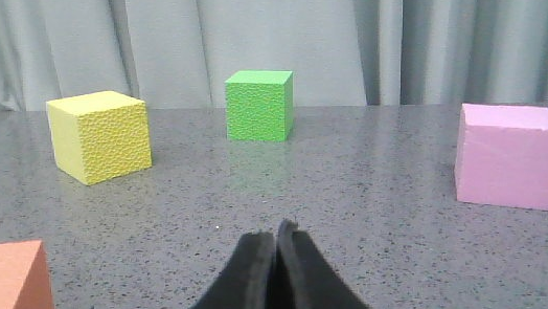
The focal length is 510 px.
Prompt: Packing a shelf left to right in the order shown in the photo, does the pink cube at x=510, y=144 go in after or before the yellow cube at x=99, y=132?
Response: after

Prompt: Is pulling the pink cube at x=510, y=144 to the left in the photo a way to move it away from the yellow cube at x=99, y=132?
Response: no

